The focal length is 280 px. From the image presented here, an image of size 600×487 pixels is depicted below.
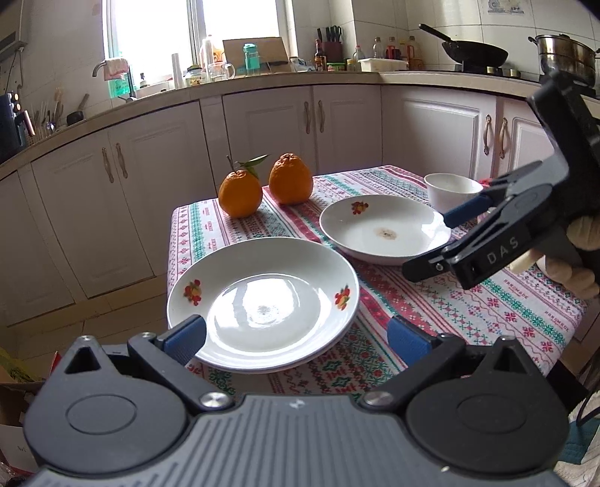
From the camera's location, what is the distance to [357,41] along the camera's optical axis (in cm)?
119.4

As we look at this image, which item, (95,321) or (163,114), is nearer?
(163,114)

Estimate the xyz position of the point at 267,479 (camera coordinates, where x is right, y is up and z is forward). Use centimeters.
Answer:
(-0.5, -3.9, 3.6)

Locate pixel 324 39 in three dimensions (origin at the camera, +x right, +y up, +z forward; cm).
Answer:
(16.6, 125.9, 130.8)

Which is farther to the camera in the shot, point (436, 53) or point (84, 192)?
point (436, 53)

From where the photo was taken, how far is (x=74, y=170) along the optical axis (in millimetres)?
781

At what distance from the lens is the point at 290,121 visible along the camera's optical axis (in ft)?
3.52

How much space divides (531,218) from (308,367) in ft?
0.64

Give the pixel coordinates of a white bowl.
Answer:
[452,191]

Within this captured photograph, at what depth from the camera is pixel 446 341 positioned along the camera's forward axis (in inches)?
3.56

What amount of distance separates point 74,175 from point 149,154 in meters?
0.33

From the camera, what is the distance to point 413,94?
3.218 feet

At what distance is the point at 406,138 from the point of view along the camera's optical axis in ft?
3.72

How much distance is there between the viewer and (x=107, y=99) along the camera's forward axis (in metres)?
1.05

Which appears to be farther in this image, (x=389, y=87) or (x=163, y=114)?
(x=389, y=87)

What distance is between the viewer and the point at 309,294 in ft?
0.95

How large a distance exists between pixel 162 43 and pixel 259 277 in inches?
63.05

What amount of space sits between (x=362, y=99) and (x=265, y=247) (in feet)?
3.71
